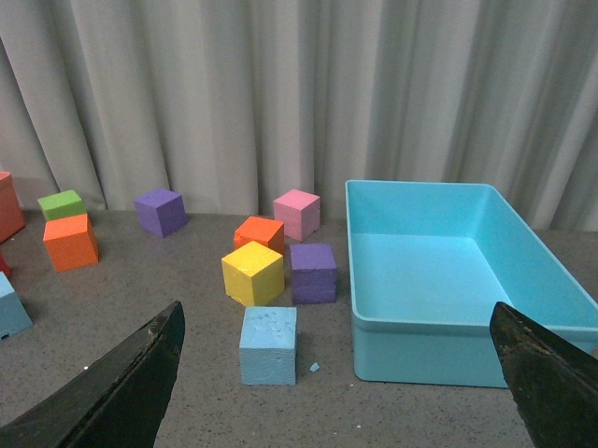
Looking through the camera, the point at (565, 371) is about 7.4 centimeters away.
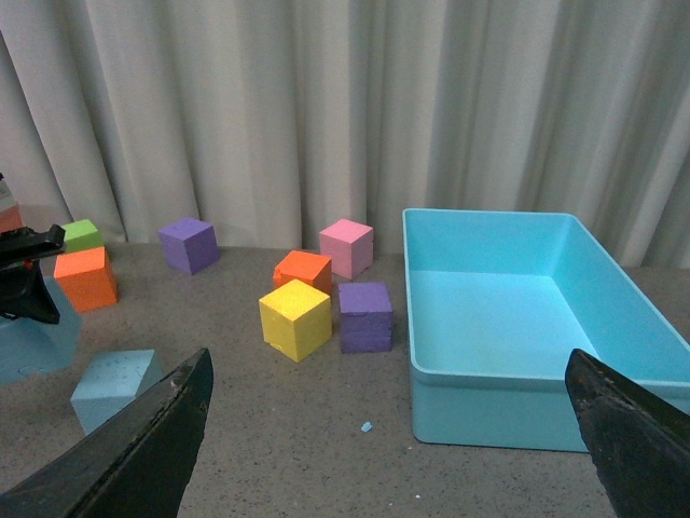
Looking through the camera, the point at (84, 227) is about 67.6 centimeters away.
